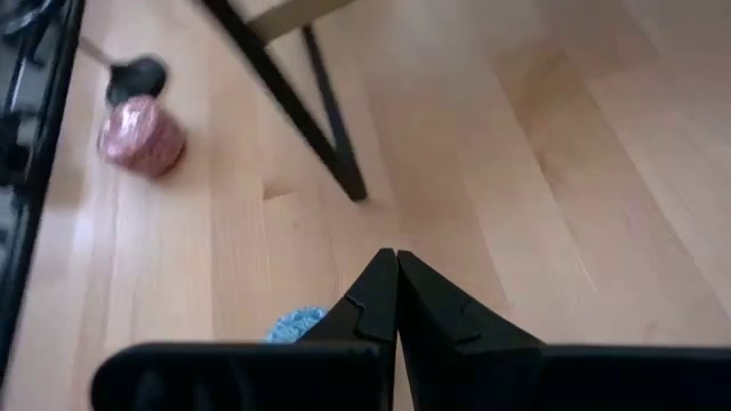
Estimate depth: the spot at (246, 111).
0.315 m

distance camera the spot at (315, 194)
0.264 m

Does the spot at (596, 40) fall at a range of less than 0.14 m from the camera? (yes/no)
no

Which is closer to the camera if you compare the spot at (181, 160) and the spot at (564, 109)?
the spot at (564, 109)

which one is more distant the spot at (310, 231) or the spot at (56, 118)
the spot at (56, 118)

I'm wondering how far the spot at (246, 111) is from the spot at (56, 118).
0.249 m

